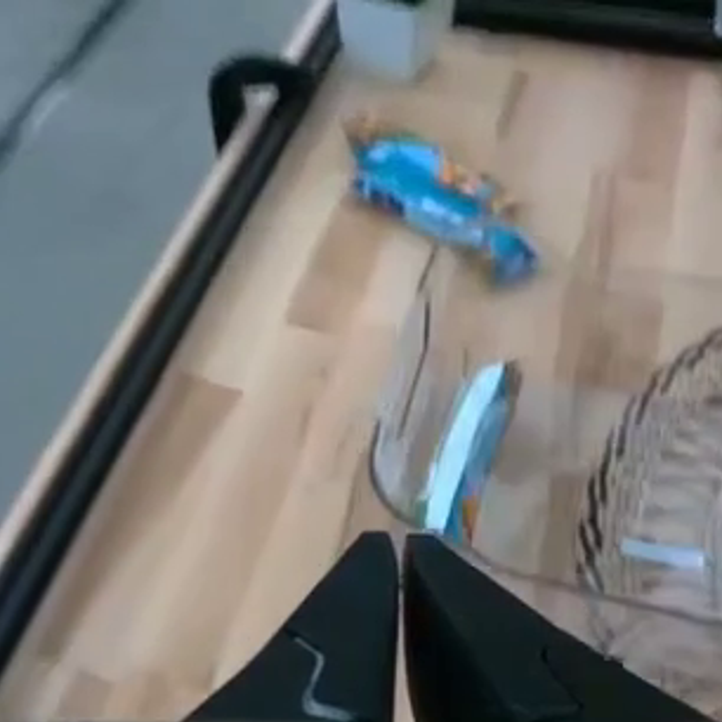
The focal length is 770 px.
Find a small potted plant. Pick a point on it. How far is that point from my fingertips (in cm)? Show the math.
Where the fingertips would meet: at (398, 566), depth ~ 11.0 cm
Small potted plant: at (376, 50), depth ~ 56.8 cm
Ahead = object depth - fingertip depth = 56.8 - 11.0 = 45.8 cm
Right of the fingertips ~ 2.6 cm
Down from the fingertips ~ -30.4 cm
Distance = sqrt(ahead**2 + right**2 + down**2) = sqrt(45.8**2 + 2.6**2 + (-30.4)**2) = 55.0 cm
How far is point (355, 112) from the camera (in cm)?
57.0
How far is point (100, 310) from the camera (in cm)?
158.4
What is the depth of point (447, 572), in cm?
9.1
